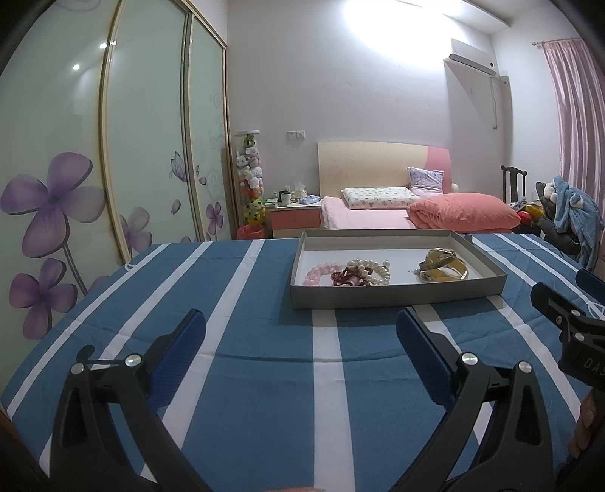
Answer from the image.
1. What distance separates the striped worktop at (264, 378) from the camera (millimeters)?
189
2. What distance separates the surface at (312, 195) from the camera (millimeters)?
2300
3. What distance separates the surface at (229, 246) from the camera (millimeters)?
498
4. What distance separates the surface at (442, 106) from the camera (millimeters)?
1880
